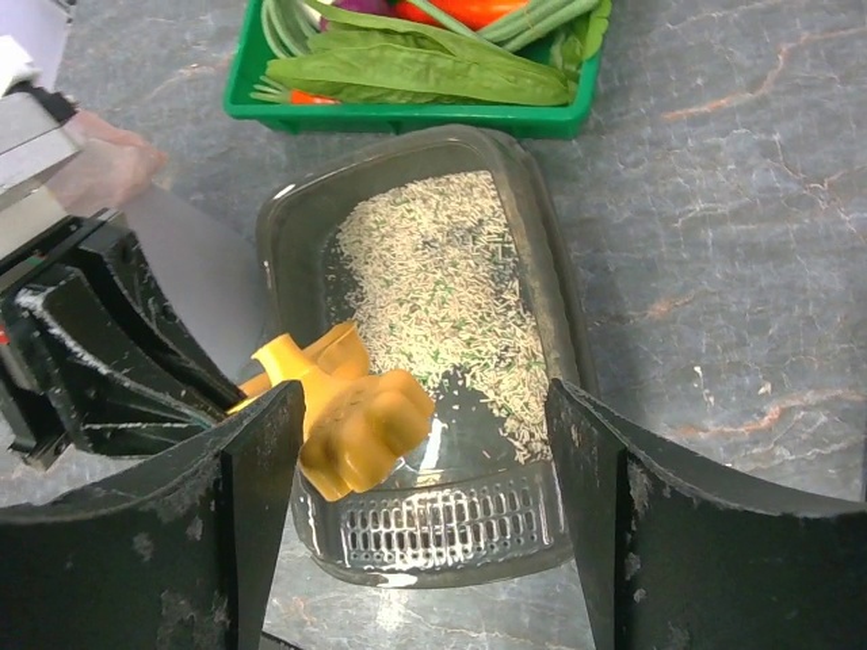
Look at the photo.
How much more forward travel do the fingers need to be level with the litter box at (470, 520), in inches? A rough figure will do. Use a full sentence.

Along the gripper's pointing direction, the litter box at (470, 520) lies ahead of the fingertips by 2 inches.

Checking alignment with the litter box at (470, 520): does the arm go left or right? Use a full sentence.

In the photo, the litter box at (470, 520) is found to the right of the gripper.

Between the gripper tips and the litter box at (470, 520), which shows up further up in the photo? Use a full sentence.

In the photo, the gripper tips appear further up.

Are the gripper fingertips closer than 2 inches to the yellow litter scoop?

yes

